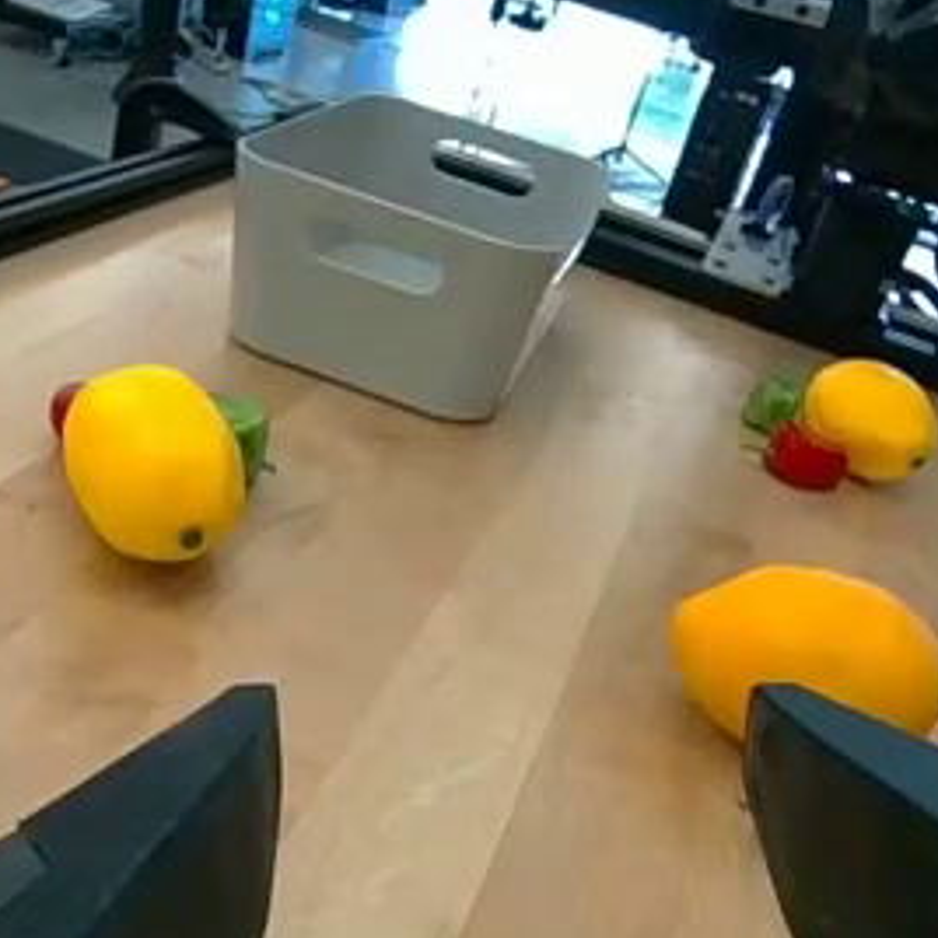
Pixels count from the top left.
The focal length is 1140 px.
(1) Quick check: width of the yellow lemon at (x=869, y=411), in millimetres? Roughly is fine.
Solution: approximately 60 mm
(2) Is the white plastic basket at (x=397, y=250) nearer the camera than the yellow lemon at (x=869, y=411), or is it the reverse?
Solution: the white plastic basket
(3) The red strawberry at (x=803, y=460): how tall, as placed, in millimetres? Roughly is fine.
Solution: approximately 18 mm
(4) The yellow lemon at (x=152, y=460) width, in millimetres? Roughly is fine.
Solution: approximately 47 mm
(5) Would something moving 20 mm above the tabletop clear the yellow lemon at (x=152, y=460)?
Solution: no
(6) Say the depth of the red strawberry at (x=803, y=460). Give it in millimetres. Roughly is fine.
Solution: approximately 506 mm
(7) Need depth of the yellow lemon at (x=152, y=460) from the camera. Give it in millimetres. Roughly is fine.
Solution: approximately 321 mm
